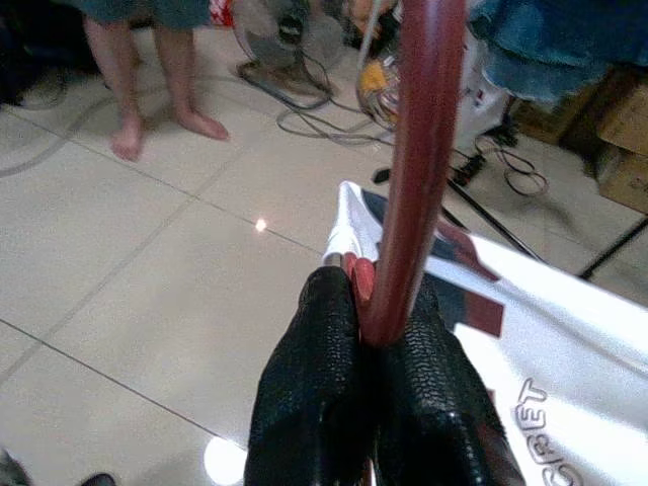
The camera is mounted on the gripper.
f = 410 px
I need to know which of point (x=354, y=232) and point (x=503, y=432) is farther from the camera. Tell me briefly. Answer: It's point (x=354, y=232).
Give the depth of point (x=100, y=313) relative to the camera. Roughly is fine. Tell me briefly. Answer: Looks like 96 cm.
i need the depth for point (x=126, y=282)
Roughly is fine. Tell me briefly. Answer: Its depth is about 101 cm.
Which object lies further away from the lens, point (x=171, y=435) or point (x=477, y=117)? Tell me briefly. Answer: That would be point (x=477, y=117).
Quick one: depth of point (x=183, y=85)? Roughly is fine. Tell me briefly. Answer: 134 cm, roughly.
